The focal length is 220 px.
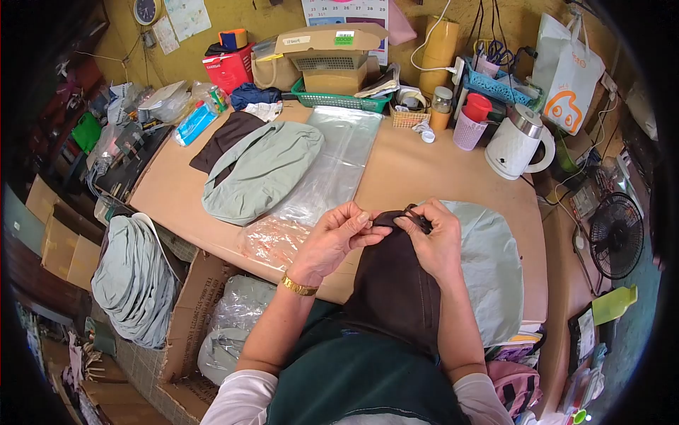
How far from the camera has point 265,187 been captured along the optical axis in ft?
1.749

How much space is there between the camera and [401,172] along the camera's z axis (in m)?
0.540

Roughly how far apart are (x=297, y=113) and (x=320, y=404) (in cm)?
77.8

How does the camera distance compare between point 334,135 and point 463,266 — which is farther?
point 334,135

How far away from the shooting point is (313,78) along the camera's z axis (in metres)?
0.633

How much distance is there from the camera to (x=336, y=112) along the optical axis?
2.253 feet

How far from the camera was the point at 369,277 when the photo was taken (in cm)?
38.7

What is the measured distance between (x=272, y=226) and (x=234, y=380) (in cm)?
35.1

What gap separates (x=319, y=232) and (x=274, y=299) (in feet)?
0.392

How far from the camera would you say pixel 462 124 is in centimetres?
51.7

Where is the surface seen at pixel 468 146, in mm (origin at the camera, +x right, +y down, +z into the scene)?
(411, -218, 564)

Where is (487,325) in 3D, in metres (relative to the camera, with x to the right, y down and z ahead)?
(0.340, 0.247, 0.355)

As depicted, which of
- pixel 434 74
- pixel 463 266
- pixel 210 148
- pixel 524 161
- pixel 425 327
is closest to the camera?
pixel 425 327

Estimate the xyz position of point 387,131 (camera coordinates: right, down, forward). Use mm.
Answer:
(158, -257, 619)

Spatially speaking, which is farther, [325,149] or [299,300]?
[325,149]

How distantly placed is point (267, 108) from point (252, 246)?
0.553m

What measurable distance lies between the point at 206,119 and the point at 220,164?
323mm

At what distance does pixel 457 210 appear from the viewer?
0.474 metres

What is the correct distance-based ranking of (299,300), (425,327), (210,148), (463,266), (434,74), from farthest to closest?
(210,148) > (434,74) > (463,266) > (425,327) > (299,300)

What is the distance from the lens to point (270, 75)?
0.633 m

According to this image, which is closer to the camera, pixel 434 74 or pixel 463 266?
pixel 463 266

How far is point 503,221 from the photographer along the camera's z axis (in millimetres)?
408

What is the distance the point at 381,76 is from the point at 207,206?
2.408ft
